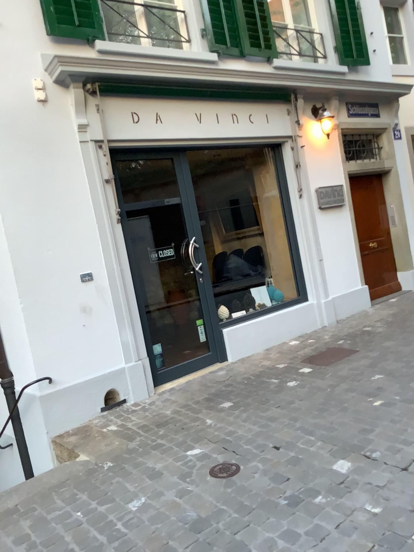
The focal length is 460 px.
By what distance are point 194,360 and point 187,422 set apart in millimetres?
1424

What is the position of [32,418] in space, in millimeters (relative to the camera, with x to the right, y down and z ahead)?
(-1500, 1282, 3953)

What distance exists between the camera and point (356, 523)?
2.09m

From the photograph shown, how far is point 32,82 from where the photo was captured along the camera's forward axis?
393 centimetres

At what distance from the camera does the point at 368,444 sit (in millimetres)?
2754

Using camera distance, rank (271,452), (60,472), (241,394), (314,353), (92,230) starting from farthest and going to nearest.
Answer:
(314,353) → (92,230) → (241,394) → (60,472) → (271,452)

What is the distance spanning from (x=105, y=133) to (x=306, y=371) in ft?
9.43

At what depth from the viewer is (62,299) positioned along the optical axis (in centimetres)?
398

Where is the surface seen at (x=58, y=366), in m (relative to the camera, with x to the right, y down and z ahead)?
(-1.27, 0.83, 3.93)

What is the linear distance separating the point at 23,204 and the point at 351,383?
3078 millimetres

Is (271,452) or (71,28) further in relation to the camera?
(71,28)

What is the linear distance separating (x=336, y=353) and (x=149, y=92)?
127 inches

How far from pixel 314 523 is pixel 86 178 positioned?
3295 mm

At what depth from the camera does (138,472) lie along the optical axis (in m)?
2.88

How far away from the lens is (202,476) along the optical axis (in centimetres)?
269

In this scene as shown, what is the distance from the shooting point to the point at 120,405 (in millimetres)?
4141

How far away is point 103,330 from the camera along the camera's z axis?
13.8 feet

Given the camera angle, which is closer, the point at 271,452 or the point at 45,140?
the point at 271,452

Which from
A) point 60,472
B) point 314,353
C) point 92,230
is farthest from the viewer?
point 314,353

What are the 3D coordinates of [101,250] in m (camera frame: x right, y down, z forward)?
(-0.97, -0.18, 4.23)

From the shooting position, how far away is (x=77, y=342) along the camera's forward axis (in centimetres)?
405

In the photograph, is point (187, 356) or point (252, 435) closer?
point (252, 435)

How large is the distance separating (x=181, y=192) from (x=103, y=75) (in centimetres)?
137
